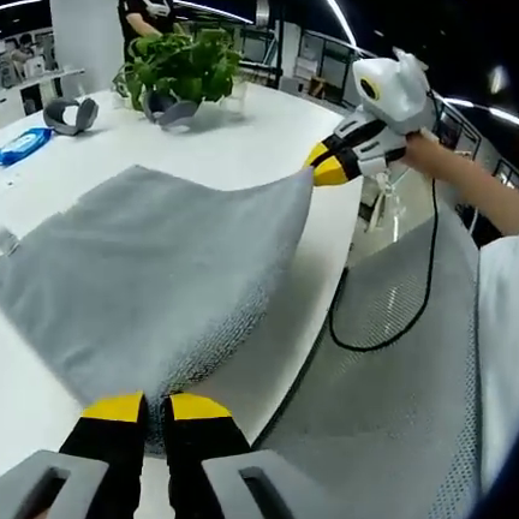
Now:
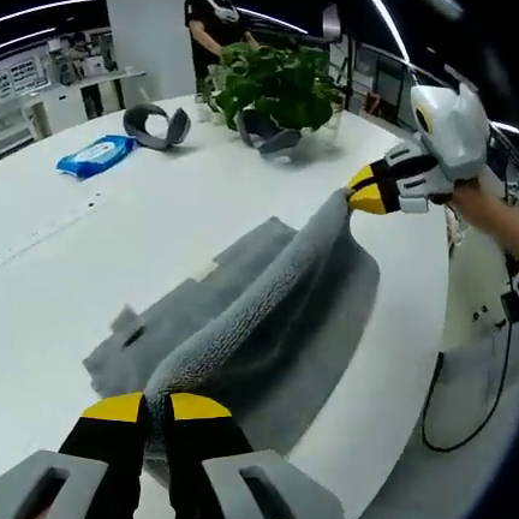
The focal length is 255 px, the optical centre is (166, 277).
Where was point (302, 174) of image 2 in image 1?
[197, 139]
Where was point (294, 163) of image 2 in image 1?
[194, 131]
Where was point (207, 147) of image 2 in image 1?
[114, 128]
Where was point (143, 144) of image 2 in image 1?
[60, 133]
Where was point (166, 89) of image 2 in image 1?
[103, 84]
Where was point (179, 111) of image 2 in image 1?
[87, 99]
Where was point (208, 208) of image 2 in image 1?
[101, 172]
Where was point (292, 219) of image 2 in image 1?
[175, 171]
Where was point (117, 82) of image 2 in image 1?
[57, 81]
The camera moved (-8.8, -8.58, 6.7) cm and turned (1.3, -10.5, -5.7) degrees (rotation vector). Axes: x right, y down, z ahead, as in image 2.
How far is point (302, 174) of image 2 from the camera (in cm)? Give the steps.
Match in image 1: (197, 139)
Lens distortion: too large to triangulate
Estimated depth ≈ 46.2 cm
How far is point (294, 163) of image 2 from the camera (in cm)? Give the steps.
Match in image 1: (194, 131)
Lens distortion: too large to triangulate
Estimated depth ≈ 49.4 cm
